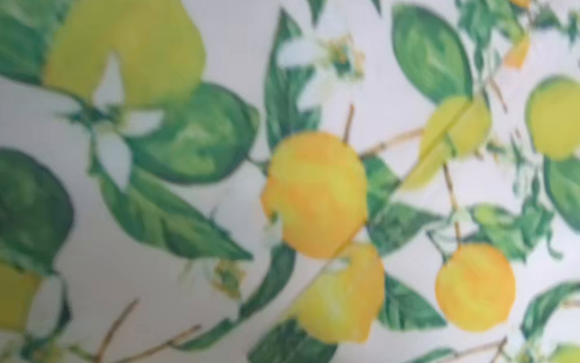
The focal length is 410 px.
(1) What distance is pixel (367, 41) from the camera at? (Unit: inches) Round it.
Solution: 4
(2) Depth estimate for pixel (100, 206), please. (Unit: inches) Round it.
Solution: 4
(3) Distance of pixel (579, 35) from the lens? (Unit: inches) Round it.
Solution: 5
